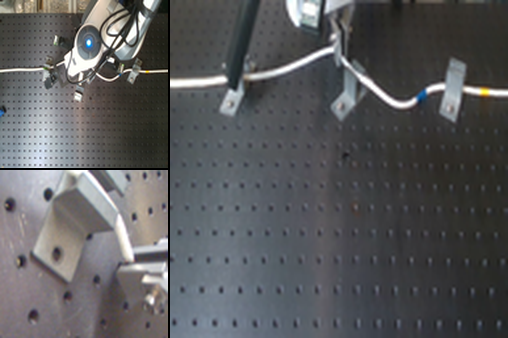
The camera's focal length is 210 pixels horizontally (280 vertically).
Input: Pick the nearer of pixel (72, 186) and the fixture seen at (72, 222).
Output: pixel (72, 186)
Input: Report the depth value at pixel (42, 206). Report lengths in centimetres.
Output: approx. 12.4 cm
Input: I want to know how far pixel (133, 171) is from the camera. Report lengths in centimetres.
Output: approx. 17.4 cm
